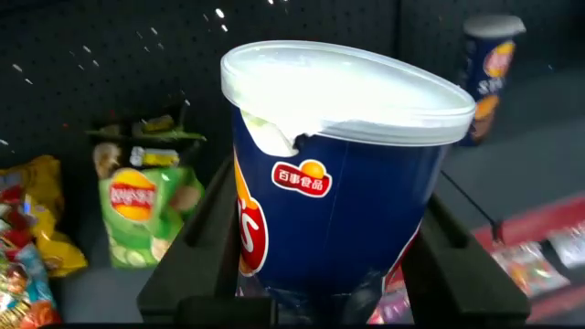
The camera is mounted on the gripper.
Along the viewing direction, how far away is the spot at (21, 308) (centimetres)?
approximately 39.1 cm

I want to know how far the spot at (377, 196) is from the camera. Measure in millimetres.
approximately 78 mm

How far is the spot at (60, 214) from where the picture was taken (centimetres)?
approximately 50.7 cm

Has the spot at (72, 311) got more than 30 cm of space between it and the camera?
yes

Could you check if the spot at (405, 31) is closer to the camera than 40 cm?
no

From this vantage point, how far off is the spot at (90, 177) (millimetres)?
approximately 555 mm

